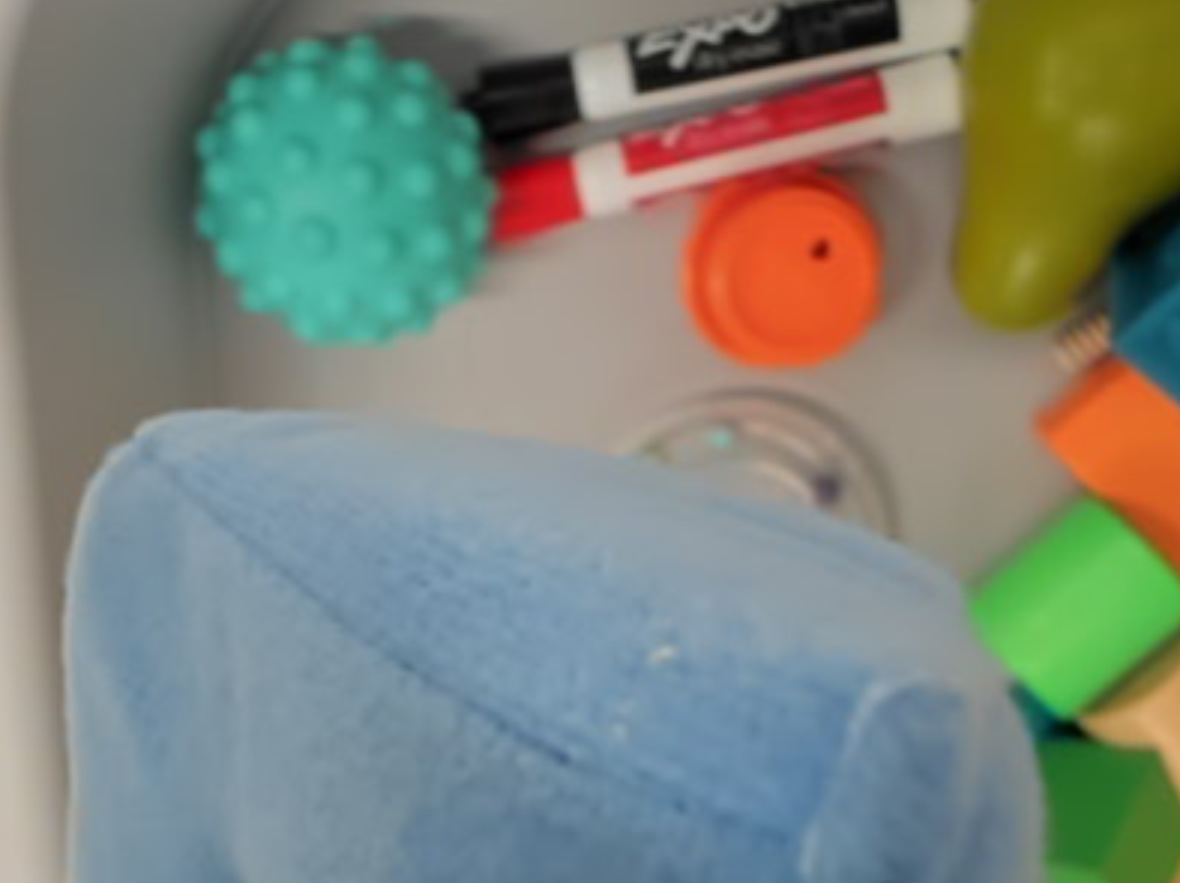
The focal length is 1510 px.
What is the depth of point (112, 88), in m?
0.31
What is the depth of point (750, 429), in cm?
39.9
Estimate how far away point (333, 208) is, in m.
0.33
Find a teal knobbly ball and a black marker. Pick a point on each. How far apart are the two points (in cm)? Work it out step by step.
Teal knobbly ball: pixel (348, 196), depth ≈ 32.7 cm
Black marker: pixel (887, 22), depth ≈ 35.6 cm
Gap in the image plane ≈ 13.0 cm
Depth gap = 35.6 − 32.7 = 2.9 cm
Total distance = √(gap in the image plane² + depth gap²) = √(13.0² + 2.9²) = 13.3 cm
